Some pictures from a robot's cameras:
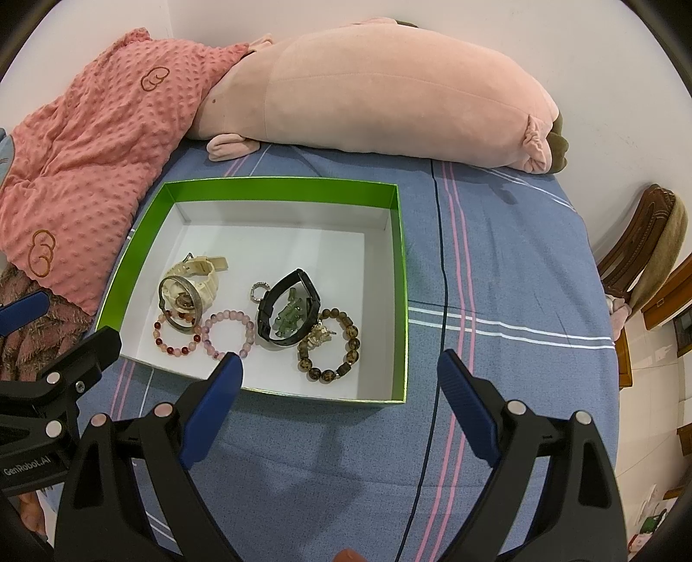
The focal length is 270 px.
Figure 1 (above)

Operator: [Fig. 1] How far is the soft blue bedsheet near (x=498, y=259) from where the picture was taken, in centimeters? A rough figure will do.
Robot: 30
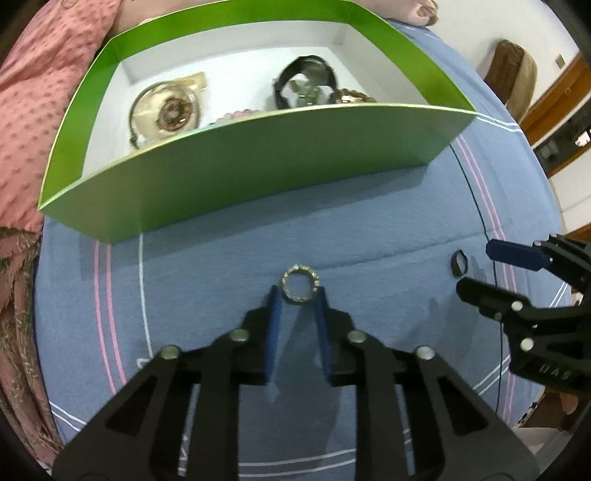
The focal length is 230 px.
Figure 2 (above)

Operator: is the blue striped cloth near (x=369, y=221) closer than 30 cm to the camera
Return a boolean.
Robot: True
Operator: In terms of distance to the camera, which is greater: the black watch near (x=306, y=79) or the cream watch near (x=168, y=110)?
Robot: black watch
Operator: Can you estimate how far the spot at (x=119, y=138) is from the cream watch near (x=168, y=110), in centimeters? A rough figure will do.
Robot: 7
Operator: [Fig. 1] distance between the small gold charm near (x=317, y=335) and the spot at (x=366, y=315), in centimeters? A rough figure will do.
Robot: 5
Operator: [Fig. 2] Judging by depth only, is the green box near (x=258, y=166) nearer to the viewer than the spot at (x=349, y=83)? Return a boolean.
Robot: True
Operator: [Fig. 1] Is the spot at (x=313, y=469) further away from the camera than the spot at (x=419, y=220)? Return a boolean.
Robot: False
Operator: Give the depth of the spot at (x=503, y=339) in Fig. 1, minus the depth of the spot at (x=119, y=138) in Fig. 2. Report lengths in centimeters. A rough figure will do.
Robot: 11
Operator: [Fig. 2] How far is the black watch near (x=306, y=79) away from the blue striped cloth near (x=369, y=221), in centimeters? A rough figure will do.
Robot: 15
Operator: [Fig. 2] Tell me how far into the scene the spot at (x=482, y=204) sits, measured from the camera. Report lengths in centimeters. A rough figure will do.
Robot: 17
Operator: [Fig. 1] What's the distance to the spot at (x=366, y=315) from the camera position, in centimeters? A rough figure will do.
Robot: 26
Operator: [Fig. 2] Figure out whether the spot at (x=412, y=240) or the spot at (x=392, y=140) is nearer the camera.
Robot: spot at (x=392, y=140)
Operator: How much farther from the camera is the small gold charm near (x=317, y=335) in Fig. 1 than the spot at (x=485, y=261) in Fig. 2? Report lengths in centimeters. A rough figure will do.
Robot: 9
